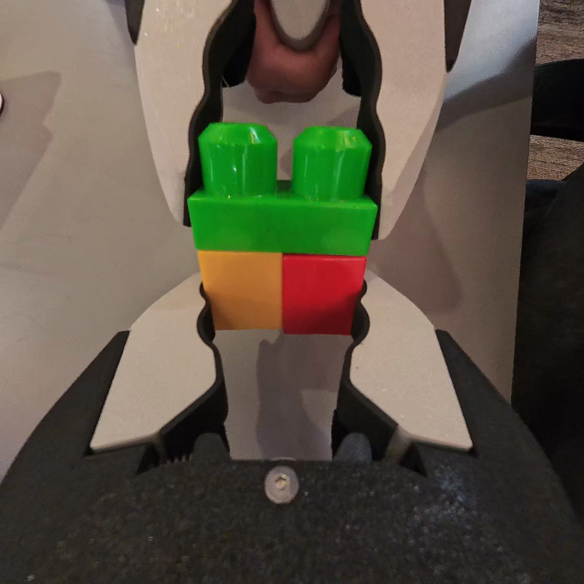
Find the depth of point [92, 225]. (in centimeters)
Point [92, 225] appears at a camera distance of 23.4 cm.
Quick one: depth of point [498, 194]? (in centimeters)
Seen from the camera, point [498, 194] lies at a depth of 22.8 cm.
distance camera point [513, 286]
(in centimeters)
In this image, the depth of point [513, 286] is roughly 20.9 cm.
